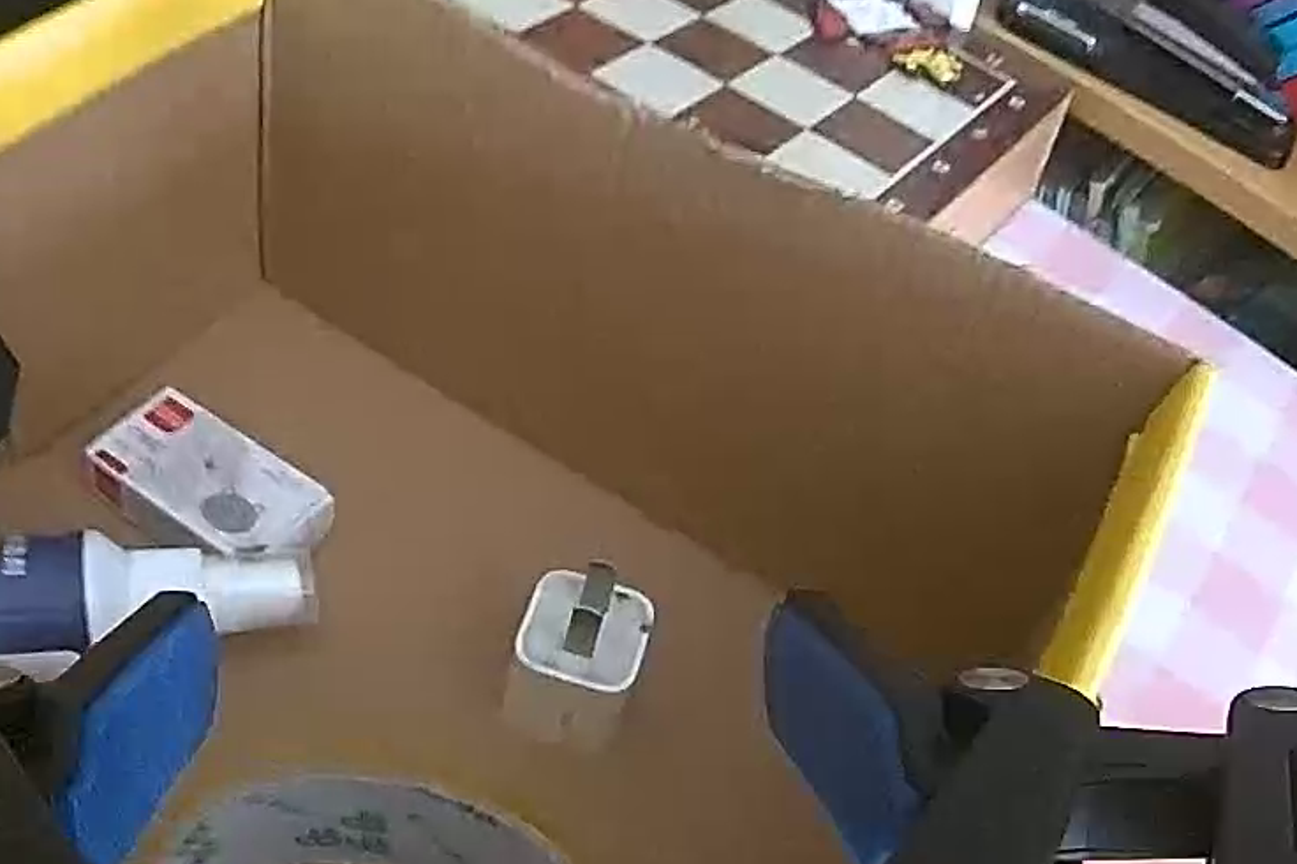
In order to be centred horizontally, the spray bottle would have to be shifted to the right.
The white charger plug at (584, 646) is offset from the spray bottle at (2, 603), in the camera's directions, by 0.120 m right, 0.009 m down and 0.011 m forward.
